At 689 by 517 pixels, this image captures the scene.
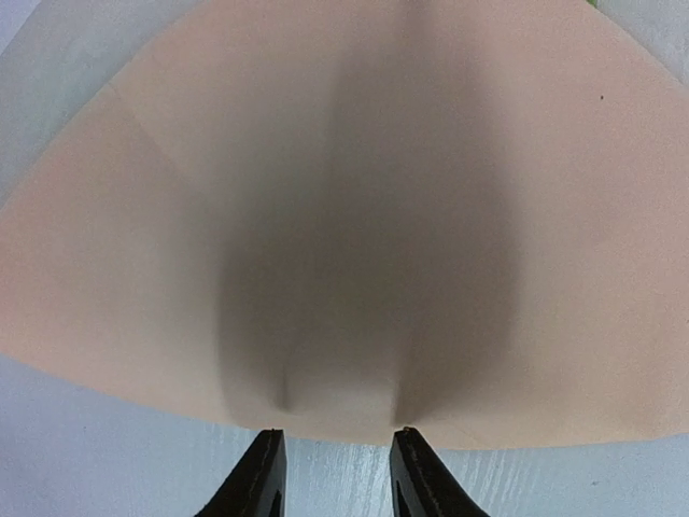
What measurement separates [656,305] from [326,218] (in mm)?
133

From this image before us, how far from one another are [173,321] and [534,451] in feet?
0.494

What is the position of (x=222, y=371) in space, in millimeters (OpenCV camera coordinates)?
(-44, 43, 135)

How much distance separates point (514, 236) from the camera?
0.386 ft

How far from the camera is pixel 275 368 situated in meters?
0.131

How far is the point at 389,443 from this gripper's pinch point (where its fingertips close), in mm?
38

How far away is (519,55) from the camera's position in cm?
11.7

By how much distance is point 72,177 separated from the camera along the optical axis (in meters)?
0.151

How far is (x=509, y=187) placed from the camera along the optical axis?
0.118m

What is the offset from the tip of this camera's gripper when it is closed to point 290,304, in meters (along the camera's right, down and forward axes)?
(-0.019, -0.035, 0.037)

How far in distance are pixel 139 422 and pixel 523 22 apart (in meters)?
0.240

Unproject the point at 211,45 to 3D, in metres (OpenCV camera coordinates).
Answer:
(-0.055, -0.094, 0.139)

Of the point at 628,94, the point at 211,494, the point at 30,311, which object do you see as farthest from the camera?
the point at 30,311

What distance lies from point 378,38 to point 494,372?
0.432 feet

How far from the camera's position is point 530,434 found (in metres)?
0.115

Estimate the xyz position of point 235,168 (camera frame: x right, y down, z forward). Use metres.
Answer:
(-0.039, -0.035, 0.135)

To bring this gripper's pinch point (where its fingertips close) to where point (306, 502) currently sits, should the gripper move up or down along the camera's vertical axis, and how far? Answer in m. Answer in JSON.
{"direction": "down", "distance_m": 0.048}

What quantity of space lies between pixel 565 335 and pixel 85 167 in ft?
0.722

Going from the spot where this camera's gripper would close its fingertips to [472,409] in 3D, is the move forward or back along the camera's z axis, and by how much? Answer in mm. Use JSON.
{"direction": "forward", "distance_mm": 25}

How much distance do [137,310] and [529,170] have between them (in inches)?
6.47

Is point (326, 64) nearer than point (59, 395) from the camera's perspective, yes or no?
Yes

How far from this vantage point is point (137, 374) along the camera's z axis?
0.468ft

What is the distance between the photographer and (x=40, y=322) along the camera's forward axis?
0.510 ft

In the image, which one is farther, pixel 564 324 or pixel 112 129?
pixel 112 129

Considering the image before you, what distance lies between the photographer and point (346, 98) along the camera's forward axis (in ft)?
0.421

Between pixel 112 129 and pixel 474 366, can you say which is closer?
pixel 474 366

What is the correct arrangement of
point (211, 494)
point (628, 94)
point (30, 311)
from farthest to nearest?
point (30, 311) → point (211, 494) → point (628, 94)
